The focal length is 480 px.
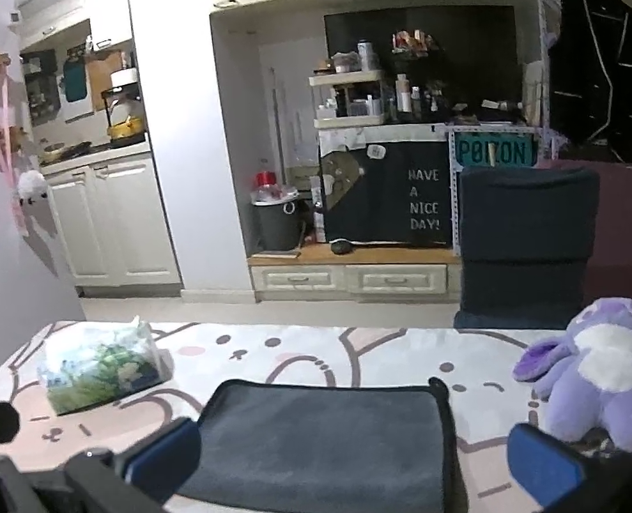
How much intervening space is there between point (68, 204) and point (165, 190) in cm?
76.3

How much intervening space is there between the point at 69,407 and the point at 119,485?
63.3cm

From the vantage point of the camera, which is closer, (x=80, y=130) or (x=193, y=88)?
(x=193, y=88)

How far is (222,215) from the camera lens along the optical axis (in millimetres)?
2383

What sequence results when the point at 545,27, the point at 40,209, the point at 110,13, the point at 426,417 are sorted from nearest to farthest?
the point at 426,417 → the point at 40,209 → the point at 545,27 → the point at 110,13

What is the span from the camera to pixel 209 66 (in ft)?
6.79

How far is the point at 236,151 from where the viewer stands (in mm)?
2308

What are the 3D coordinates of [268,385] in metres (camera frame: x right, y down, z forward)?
(-0.063, 0.164, 0.593)

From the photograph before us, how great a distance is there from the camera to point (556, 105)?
1710 millimetres

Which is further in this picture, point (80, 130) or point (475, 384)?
point (80, 130)

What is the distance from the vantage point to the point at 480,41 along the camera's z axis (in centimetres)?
210.9

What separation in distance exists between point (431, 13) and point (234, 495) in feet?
7.63

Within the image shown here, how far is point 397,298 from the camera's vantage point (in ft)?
7.52

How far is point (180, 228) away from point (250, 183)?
442mm

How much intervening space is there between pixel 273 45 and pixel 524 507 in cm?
251.6

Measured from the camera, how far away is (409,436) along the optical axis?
475 millimetres

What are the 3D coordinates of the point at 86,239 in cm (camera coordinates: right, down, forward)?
(-143.0, -13.6, 272.3)

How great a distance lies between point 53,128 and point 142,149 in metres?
1.23

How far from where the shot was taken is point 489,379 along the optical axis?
55.7 centimetres

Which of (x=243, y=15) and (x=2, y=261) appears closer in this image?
(x=2, y=261)

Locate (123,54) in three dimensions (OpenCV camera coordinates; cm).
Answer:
(-119.4, -126.3, 257.2)

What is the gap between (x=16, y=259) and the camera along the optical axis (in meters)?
1.13

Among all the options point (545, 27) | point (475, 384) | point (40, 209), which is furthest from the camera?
point (545, 27)
